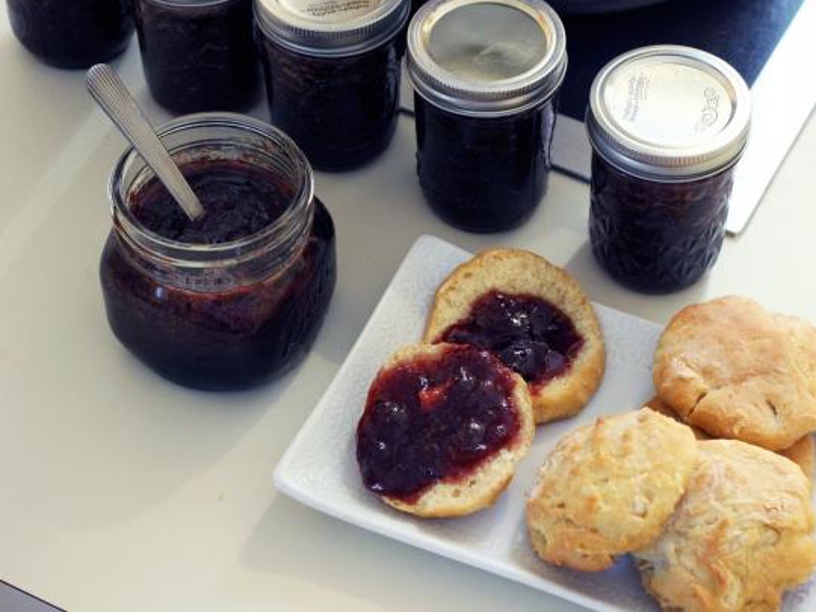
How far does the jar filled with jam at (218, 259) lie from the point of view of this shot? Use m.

0.884 m

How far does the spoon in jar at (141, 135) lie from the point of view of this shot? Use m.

0.902 m

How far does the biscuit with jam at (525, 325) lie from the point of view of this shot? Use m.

0.937 m

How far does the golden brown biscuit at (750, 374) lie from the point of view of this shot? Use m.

0.896 m

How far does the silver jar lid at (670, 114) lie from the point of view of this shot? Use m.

0.923 m

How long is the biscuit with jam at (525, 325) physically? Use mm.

81 mm

